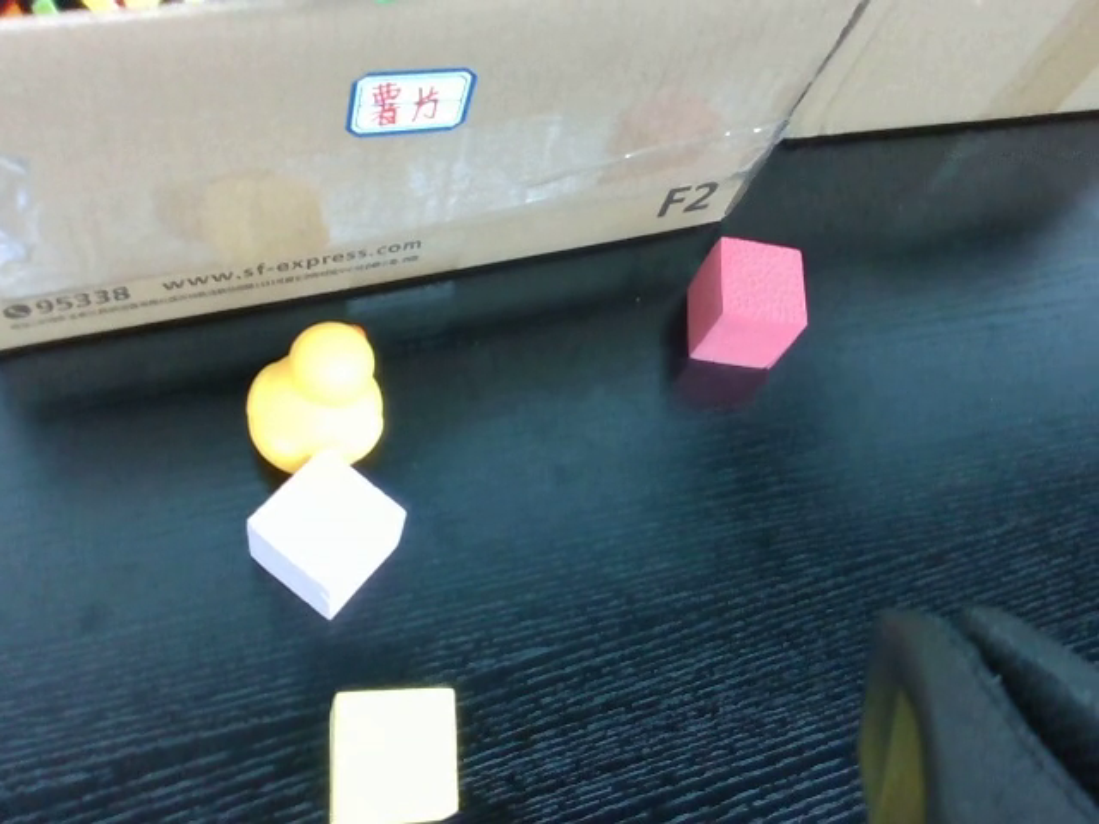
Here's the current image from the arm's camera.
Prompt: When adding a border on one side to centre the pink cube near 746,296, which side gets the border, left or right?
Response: right

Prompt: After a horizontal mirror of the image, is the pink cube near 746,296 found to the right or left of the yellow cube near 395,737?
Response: left

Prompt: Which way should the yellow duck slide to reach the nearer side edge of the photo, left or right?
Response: left

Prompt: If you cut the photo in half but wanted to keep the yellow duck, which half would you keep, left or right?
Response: left

